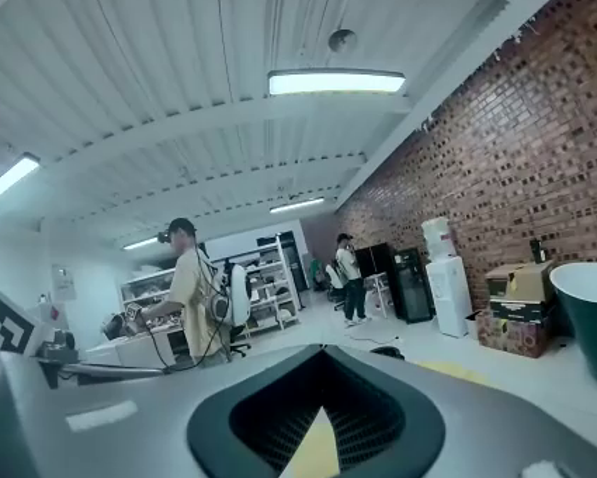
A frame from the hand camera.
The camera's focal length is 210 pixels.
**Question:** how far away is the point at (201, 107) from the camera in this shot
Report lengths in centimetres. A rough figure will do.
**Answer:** 192

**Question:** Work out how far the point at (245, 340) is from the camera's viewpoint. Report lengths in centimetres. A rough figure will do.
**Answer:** 413

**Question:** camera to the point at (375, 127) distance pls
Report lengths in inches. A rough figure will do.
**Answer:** 114

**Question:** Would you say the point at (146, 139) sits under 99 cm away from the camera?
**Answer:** no

